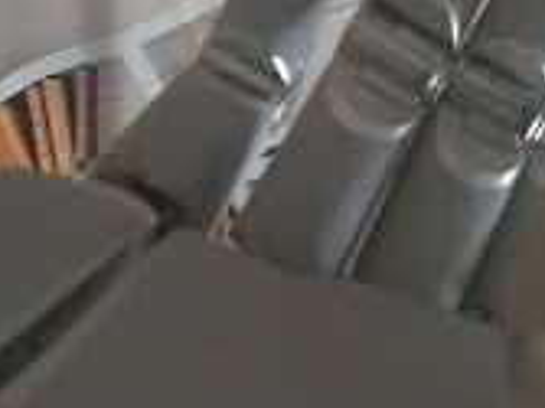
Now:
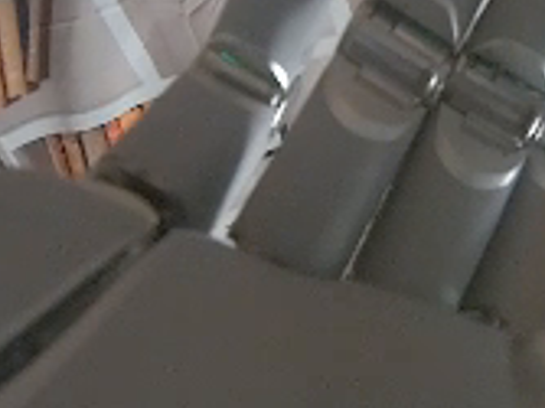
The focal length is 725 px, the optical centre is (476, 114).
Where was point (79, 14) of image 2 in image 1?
[124, 94]
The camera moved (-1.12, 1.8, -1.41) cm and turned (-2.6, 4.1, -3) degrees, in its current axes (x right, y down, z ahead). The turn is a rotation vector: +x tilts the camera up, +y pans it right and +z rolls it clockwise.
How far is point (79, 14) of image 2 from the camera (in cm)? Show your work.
Match in image 1: (124, 94)
Lens distortion: small, but non-square pixels can throw off triangulation
Depth by eye ≈ 66.5 cm
